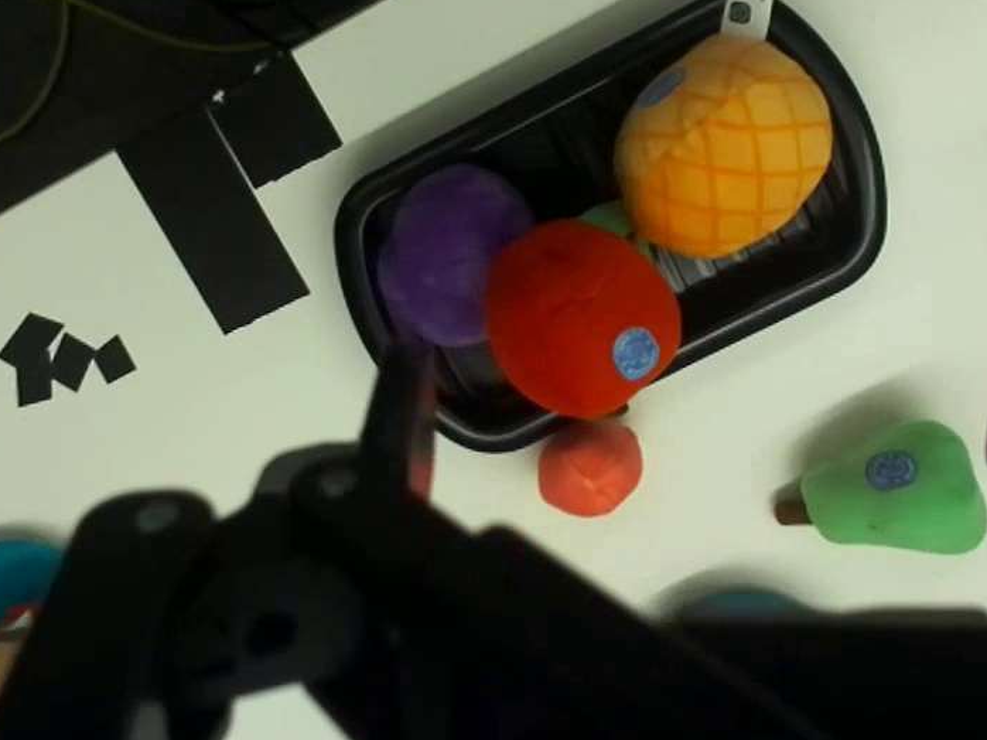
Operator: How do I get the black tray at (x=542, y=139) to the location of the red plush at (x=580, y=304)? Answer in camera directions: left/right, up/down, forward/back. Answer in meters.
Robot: right: 0.012; down: 0.073; back: 0.084
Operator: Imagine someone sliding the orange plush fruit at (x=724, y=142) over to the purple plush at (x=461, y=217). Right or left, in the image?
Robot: left
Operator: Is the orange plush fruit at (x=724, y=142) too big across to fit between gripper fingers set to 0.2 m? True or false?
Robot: False
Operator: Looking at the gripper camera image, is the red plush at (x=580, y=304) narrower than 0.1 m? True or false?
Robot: True
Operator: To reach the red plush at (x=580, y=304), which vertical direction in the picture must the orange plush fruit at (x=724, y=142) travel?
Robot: down
